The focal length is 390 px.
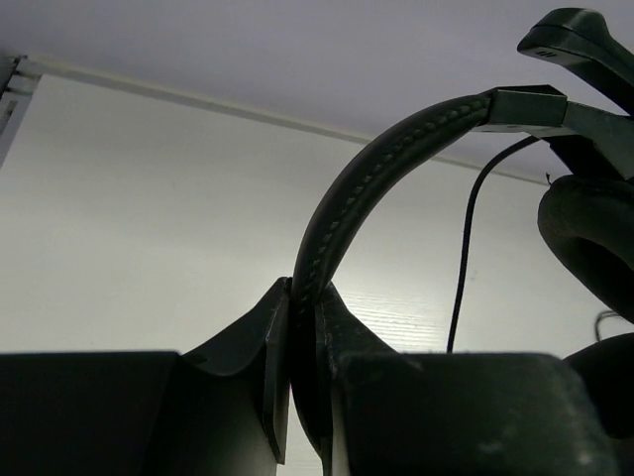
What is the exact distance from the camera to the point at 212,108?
566 mm

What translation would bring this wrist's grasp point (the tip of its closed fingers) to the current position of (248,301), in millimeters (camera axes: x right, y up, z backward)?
(-84, -57, -336)

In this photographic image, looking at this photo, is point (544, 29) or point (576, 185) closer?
point (544, 29)

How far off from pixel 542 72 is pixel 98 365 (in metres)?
0.575

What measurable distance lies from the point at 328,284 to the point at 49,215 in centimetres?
46.7

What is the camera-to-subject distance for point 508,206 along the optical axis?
0.640 metres

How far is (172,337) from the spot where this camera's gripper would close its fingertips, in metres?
0.357

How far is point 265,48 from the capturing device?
0.478m

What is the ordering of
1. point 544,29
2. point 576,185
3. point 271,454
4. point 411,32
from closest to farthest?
point 271,454
point 544,29
point 576,185
point 411,32

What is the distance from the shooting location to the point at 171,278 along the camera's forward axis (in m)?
0.473

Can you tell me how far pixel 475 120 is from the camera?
12.1 cm

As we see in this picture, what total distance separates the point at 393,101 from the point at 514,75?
0.154 m

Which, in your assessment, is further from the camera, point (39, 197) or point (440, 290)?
point (440, 290)

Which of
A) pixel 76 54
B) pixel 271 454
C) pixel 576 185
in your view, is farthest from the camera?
pixel 76 54

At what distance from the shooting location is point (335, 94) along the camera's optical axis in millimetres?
542

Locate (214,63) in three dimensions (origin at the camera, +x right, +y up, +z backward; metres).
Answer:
(-0.139, 0.237, -0.508)

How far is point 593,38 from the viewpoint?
111 millimetres

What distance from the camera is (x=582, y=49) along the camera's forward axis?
0.112 meters

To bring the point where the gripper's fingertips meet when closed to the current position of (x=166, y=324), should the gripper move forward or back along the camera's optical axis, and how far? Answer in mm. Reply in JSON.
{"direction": "forward", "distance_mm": 304}

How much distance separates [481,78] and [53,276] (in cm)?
57.2

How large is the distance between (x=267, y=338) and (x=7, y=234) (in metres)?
0.500

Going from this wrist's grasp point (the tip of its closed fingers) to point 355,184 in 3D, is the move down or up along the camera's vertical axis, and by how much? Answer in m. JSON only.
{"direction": "up", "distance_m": 0.034}

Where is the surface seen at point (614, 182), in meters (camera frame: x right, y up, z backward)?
(0.102, 0.021, -0.133)

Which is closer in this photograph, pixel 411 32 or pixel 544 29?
pixel 544 29

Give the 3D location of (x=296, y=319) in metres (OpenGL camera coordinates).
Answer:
(-0.007, -0.023, -0.119)

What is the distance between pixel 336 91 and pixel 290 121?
0.090 metres

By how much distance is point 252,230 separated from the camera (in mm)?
518
